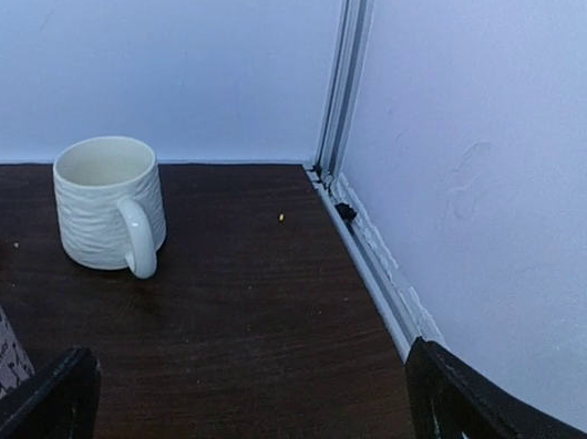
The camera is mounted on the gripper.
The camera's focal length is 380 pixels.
Q: Before grasping the mug at (92, 165), should you move the gripper right? Answer yes or no.
A: No.
Q: What distance along the pointing axis separates the jaws from the mug at (92, 165)?
A: Approx. 9.4 inches.
